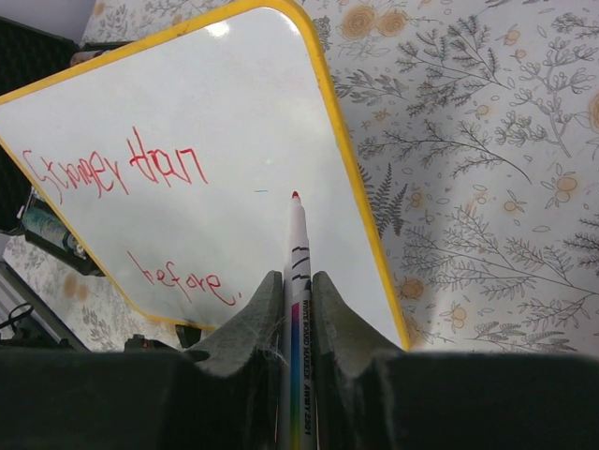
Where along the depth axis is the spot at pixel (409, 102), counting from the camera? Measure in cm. 39.3 cm.
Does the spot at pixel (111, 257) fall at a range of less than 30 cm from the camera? No.
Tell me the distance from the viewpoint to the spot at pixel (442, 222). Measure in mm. 355 mm.
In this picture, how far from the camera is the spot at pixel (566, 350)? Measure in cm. 29.1 cm.
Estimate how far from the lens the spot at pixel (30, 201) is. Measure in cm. 64.8 cm.
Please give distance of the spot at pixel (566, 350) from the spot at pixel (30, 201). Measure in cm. 73.5 cm.
